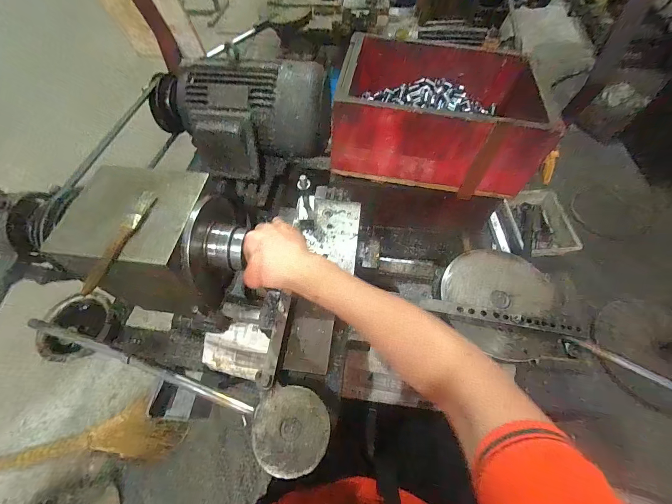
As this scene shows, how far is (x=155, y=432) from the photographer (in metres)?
1.090

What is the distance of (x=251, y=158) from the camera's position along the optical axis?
0.626 meters

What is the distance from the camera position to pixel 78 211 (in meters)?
0.431

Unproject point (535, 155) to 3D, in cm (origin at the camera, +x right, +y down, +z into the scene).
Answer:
(32.3, -15.7, 49.9)

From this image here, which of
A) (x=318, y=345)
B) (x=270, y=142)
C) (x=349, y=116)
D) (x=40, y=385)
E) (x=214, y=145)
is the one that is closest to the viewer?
(x=318, y=345)

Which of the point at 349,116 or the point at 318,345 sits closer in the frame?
the point at 318,345

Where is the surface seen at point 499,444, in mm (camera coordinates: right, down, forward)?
(114, 135, 216)

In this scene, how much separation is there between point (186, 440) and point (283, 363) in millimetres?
1017

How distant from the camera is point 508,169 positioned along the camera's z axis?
0.532m

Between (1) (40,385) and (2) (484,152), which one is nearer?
(2) (484,152)

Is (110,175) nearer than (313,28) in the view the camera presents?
Yes

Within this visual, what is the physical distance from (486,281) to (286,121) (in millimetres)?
489

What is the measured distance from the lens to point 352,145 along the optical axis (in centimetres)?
54.3

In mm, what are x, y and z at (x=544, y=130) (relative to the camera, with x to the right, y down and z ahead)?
(314, -182, 465)

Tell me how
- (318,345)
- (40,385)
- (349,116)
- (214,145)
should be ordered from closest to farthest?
(318,345) < (349,116) < (214,145) < (40,385)

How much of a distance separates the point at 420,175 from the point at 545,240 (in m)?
0.388

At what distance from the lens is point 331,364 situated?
17.73 inches

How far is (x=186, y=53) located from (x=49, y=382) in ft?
4.813

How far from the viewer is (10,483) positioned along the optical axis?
1.126 meters

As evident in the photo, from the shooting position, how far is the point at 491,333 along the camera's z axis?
478 millimetres

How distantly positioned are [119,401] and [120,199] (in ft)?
3.864

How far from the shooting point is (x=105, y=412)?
4.044 feet

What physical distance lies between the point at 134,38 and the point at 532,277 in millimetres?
1075
